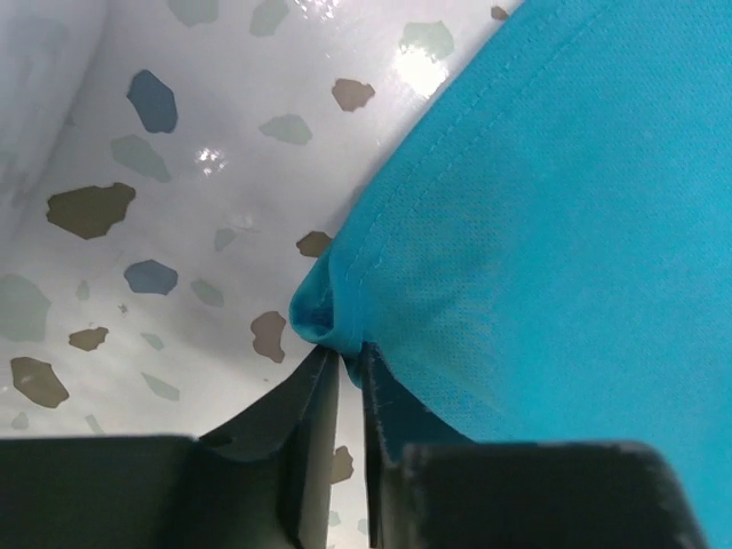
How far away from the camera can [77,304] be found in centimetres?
13.9

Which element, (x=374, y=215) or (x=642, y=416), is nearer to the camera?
(x=374, y=215)

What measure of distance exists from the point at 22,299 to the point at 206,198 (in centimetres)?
6.8

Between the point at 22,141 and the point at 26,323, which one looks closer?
the point at 22,141

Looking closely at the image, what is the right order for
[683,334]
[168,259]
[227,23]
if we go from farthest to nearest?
[683,334]
[168,259]
[227,23]

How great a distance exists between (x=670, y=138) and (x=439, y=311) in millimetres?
84

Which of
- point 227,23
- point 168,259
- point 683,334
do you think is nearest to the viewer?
point 227,23

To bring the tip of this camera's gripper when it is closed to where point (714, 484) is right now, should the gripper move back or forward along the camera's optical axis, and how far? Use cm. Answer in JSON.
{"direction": "forward", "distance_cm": 3.6}

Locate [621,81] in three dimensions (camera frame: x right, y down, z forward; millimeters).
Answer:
(68, -54, 121)

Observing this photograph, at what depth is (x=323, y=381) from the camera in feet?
0.360

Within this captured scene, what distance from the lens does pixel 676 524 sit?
0.099 ft

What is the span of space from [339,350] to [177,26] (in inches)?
3.94

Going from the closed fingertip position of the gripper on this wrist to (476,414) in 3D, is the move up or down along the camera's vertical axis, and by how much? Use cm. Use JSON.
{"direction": "down", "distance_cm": 2.5}

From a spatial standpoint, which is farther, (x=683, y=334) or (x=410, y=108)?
(x=683, y=334)

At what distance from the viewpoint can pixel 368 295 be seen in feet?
0.461

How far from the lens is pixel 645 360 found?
15.8 centimetres

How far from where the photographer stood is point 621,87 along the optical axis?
12.2 cm

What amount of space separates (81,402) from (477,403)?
0.455ft

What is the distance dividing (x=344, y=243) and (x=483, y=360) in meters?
0.063

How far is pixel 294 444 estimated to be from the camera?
0.236 ft

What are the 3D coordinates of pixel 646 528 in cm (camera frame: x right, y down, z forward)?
(1.8, 1.7, 3.0)

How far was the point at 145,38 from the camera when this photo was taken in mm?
112

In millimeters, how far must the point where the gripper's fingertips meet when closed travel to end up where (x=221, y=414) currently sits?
53

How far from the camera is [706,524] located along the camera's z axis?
7.61 inches

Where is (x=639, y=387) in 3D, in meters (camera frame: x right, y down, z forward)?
(0.098, 0.040, 0.163)

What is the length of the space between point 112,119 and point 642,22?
14.3cm

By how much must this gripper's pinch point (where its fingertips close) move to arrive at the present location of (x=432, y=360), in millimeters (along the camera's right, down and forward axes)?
(28, 4, 3)
